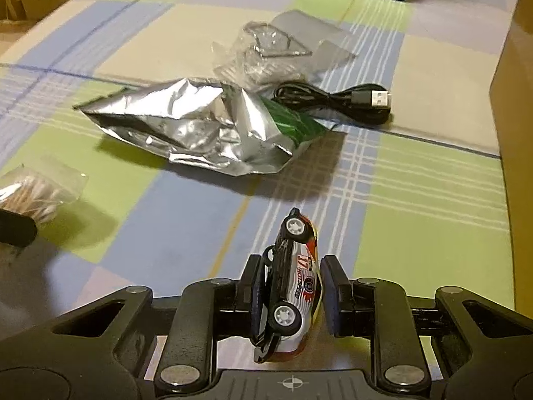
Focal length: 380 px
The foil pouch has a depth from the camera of 10 in.
